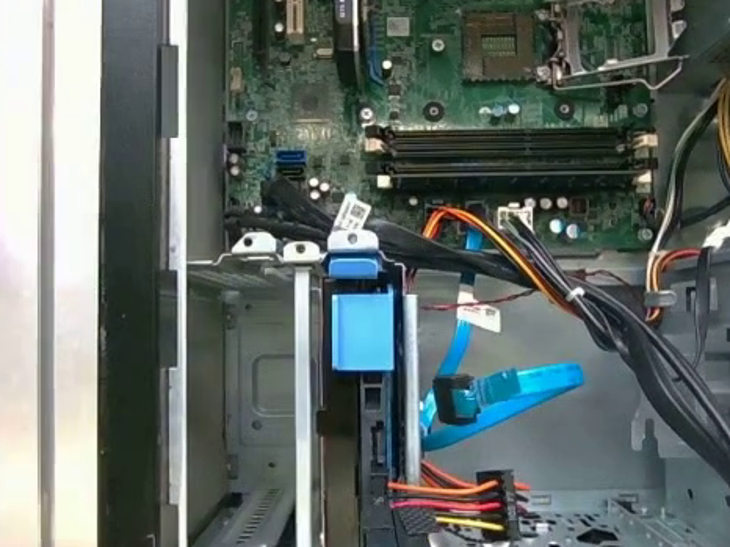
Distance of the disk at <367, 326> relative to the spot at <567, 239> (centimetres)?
Close to 18.7 centimetres.
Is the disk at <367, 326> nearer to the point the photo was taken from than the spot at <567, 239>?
Yes.
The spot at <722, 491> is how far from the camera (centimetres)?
Its depth is about 29.5 centimetres.
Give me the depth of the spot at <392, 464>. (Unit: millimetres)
It's roughly 217 millimetres from the lens.
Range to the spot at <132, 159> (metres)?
0.200 metres or so.
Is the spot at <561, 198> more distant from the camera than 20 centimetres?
Yes.
